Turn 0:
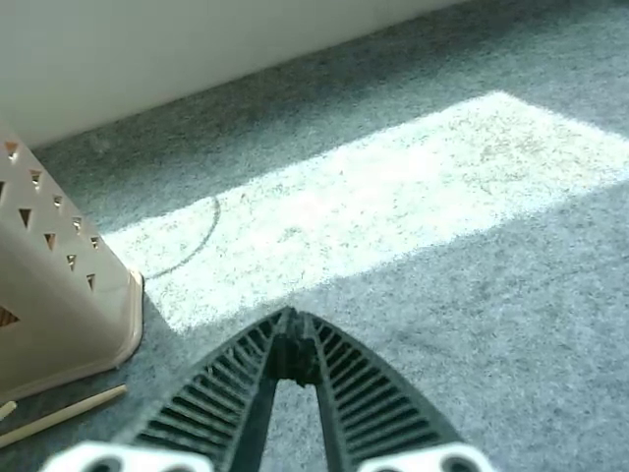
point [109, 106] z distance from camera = 41 centimeters.
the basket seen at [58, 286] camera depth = 20 centimeters.
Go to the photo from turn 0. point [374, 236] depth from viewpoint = 27 centimeters.
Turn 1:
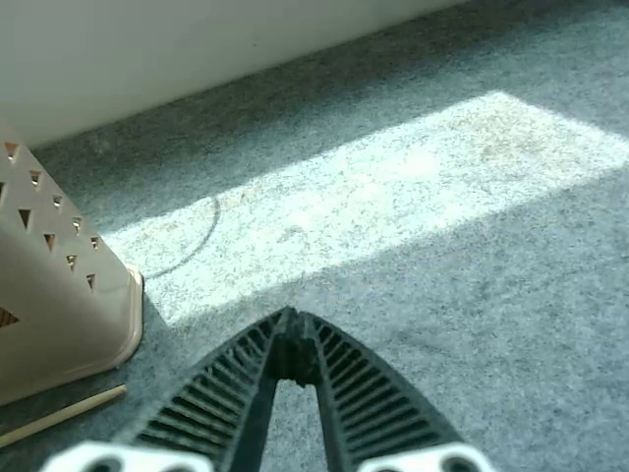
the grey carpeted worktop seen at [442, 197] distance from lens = 28 centimeters.
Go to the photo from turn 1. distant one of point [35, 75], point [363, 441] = Point [35, 75].
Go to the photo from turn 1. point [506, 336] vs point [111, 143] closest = Point [506, 336].
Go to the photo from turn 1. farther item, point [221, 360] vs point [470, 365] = Point [470, 365].
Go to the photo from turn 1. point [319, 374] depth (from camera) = 11 centimeters.
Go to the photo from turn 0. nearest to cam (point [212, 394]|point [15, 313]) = Point [212, 394].
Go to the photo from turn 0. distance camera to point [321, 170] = 32 centimeters.
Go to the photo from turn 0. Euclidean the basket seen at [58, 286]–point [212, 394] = 15 centimeters.
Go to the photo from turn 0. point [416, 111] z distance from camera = 34 centimeters.
